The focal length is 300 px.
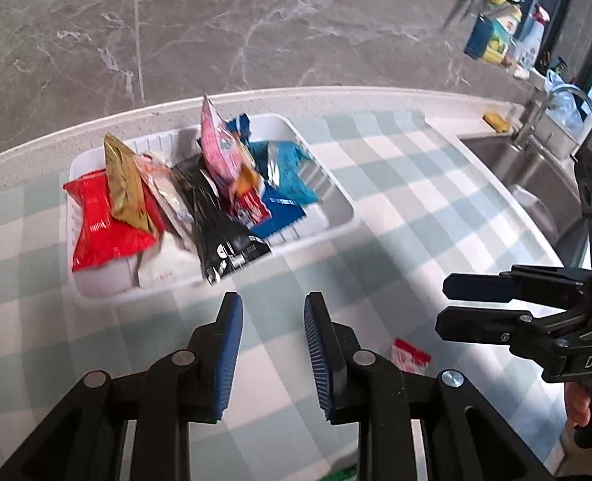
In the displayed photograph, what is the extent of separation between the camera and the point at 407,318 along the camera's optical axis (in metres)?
0.303

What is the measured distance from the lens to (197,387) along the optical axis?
0.069 metres

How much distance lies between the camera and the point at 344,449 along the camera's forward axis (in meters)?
0.209

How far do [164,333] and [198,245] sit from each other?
89 millimetres

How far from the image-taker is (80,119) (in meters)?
0.287

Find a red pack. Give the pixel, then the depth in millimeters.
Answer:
[105, 221], 234 millimeters

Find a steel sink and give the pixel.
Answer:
(520, 173)

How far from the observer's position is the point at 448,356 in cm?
28.2

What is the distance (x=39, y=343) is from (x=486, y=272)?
0.561m

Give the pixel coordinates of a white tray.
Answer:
(329, 226)

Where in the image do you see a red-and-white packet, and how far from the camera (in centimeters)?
(410, 353), 27.6 centimeters

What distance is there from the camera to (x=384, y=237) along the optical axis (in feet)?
1.206

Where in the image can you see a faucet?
(531, 116)

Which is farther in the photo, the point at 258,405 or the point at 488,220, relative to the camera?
the point at 488,220

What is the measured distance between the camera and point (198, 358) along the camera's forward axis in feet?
0.250

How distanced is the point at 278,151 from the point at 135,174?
16.3cm

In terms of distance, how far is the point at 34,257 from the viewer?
0.239 metres

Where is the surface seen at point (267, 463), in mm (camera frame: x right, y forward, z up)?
(-19, 191, -184)

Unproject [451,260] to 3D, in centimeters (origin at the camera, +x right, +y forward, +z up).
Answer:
(21.6, 37.1, -2.9)

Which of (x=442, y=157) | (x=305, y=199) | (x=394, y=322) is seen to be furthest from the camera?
(x=442, y=157)

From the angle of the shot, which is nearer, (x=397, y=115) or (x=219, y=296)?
(x=219, y=296)

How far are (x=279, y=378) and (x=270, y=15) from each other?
1.414ft
